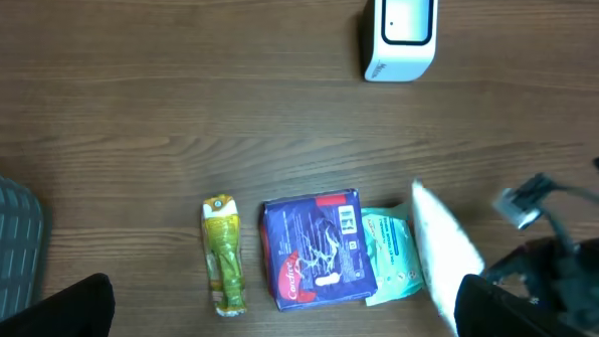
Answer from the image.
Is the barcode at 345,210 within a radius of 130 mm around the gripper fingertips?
Nope
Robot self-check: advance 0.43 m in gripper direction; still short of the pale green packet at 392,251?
Nope
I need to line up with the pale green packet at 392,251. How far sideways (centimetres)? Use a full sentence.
Measured sideways from the fingers, the position of the pale green packet at 392,251 is 14.6 cm to the right.
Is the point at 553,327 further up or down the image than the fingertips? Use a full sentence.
In the image, the point at 553,327 appears further down.
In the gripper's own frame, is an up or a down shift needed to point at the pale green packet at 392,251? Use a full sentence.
In gripper coordinates, the vertical direction toward the pale green packet at 392,251 is down.
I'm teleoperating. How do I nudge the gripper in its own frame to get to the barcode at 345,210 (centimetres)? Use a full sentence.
The fingertips will meet the barcode at 345,210 after a gripper-frame move of 8.0 cm to the right, 13.8 cm down and 26.7 cm forward.
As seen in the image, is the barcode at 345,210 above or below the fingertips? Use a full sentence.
The barcode at 345,210 appears above the fingertips in the image.
